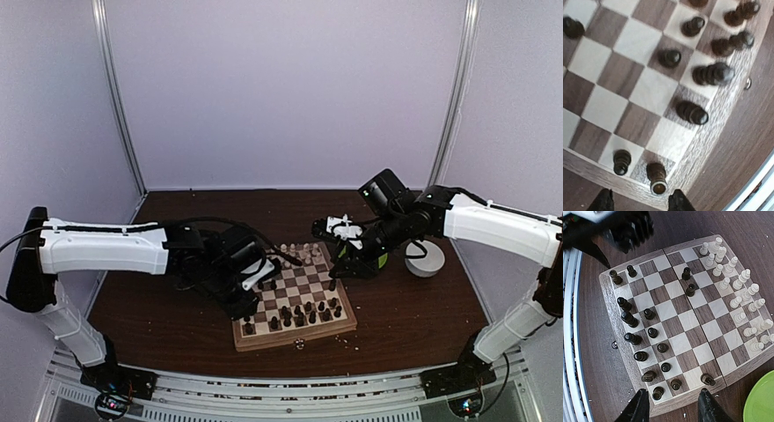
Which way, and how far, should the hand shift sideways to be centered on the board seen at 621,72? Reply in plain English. Around 1.6 centimeters to the left.
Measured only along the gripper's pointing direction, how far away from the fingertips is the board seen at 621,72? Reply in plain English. Approx. 9.1 centimeters.
